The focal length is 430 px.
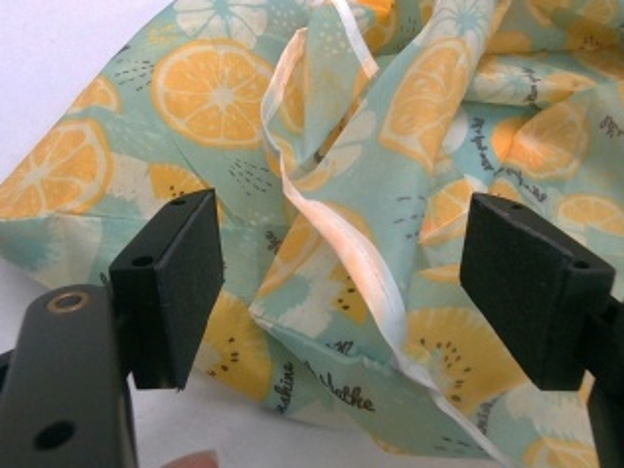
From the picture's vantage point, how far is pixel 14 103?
0.180m

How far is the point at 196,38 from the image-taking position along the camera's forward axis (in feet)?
0.575

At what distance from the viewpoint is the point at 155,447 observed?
126 mm

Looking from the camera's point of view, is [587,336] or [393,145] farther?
[393,145]

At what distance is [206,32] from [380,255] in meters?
0.140

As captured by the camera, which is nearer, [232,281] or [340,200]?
[340,200]

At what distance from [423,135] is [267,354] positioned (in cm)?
7.9

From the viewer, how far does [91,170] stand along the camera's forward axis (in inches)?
5.37

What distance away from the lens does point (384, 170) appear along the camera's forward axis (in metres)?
0.100

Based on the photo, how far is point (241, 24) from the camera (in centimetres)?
18.2

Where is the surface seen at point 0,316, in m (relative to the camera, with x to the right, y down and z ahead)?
(-0.100, 0.027, 0.137)

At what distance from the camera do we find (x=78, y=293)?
74 millimetres

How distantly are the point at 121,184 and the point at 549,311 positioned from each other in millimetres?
126

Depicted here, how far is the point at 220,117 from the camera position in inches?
6.60

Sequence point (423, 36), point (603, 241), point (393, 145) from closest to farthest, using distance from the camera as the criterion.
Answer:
point (393, 145) → point (423, 36) → point (603, 241)

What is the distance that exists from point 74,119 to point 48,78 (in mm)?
63

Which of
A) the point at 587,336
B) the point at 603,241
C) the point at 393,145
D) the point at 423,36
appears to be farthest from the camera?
the point at 603,241

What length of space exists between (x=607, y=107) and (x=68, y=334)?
0.776 feet

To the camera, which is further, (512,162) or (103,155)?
(512,162)

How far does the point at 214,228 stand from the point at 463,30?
0.094m

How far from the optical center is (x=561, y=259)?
0.076 metres

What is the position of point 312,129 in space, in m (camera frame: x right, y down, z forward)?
(0.000, -0.033, 0.136)

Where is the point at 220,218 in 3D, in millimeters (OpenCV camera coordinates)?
(-32, -5, 149)
